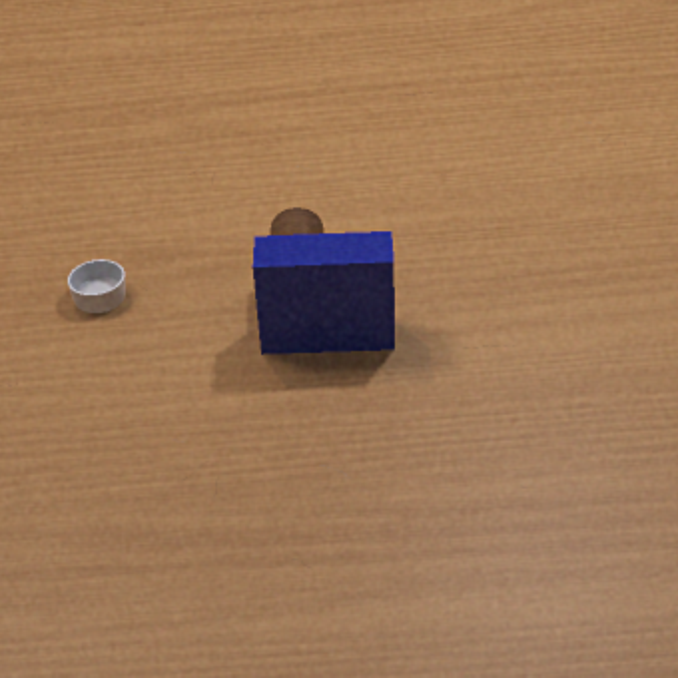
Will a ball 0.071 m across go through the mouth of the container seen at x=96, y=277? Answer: nope
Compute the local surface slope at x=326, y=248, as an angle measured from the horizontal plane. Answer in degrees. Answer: approx. 0 degrees
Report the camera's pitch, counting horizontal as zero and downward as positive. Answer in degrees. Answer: approx. 41 degrees
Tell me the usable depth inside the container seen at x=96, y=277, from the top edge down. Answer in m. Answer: approx. 0.014 m
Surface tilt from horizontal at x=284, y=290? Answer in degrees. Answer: approx. 90 degrees
